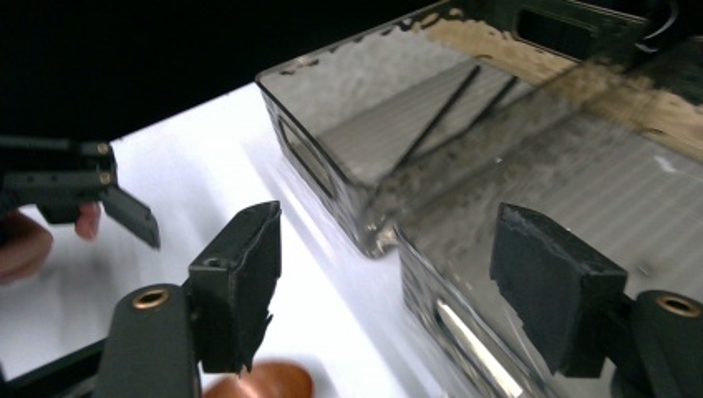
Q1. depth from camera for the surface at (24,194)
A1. 19.5 cm

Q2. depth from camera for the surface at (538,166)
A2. 22.6 cm

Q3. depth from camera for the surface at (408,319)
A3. 21.7 cm

